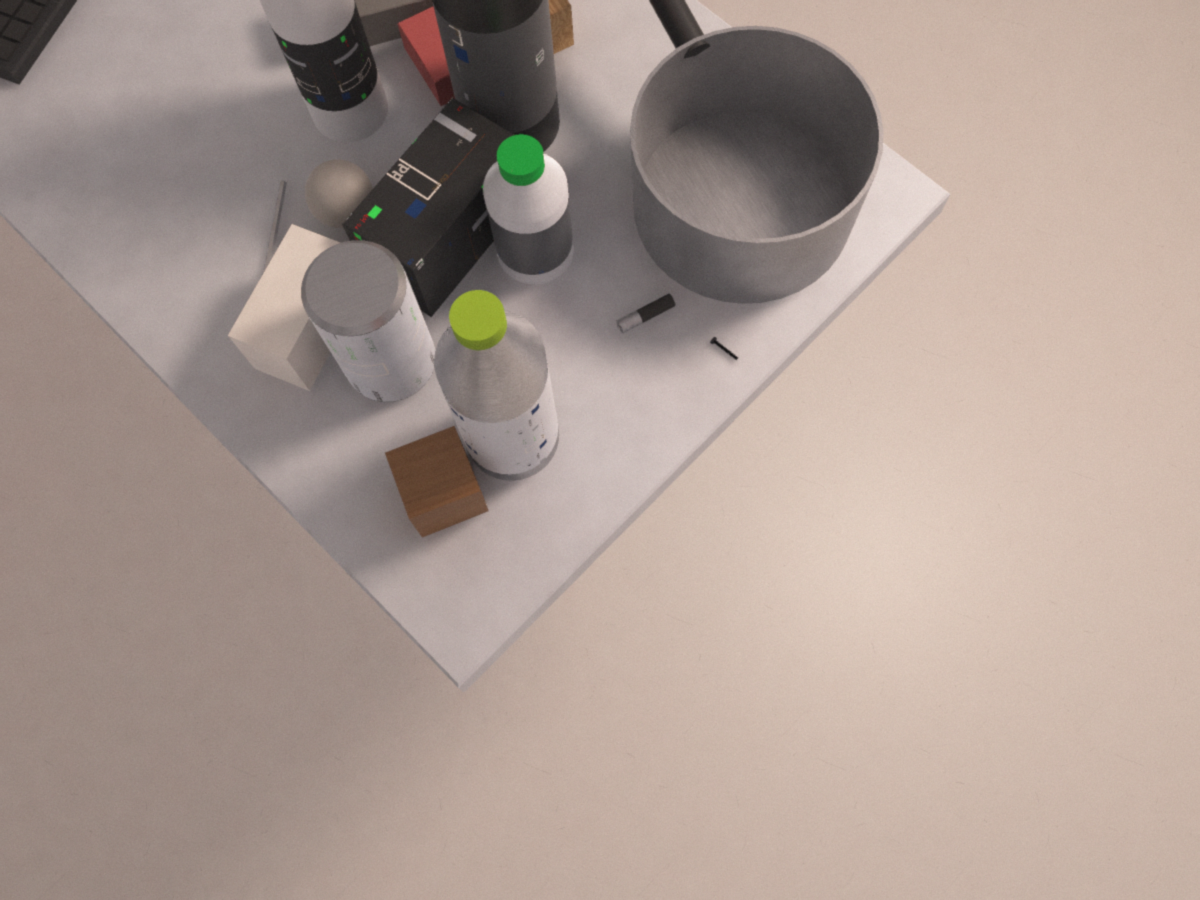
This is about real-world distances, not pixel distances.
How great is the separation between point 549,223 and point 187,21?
0.391 m

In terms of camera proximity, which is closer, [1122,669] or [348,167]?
[348,167]

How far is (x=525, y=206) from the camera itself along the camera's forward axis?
740 millimetres

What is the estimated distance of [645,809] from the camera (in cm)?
145.7

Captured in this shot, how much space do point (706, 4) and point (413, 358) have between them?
1.320m

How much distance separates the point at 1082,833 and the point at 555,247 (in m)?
1.108

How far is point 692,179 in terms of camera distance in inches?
33.53

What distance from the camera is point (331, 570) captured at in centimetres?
156.7

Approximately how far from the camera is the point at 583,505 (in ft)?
2.548

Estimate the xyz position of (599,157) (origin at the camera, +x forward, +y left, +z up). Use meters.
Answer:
(0.864, 0.000, 0.224)

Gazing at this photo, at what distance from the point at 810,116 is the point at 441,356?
1.221 ft

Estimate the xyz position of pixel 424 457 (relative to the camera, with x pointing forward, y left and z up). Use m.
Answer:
(0.739, 0.115, -0.005)

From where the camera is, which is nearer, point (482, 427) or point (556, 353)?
point (482, 427)

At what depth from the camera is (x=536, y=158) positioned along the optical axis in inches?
28.35

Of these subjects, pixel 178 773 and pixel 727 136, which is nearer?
pixel 727 136

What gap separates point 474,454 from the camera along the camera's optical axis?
2.474ft

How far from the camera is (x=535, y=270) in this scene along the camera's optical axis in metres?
0.811
